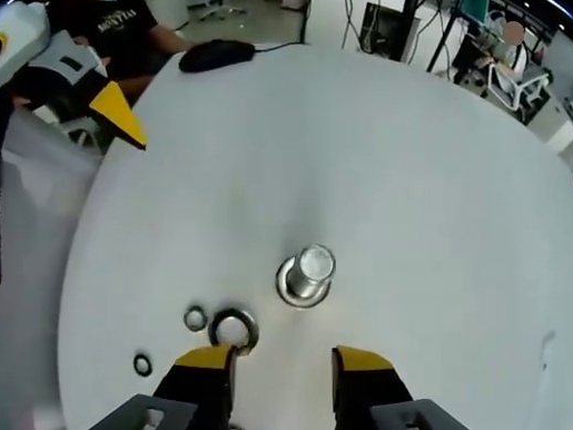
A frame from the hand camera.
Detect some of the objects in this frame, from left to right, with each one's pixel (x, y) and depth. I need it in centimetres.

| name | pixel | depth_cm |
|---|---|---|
| black computer mouse | [211, 55] | 23.3 |
| metal ring | [246, 319] | 15.7 |
| metal ring | [282, 287] | 15.0 |

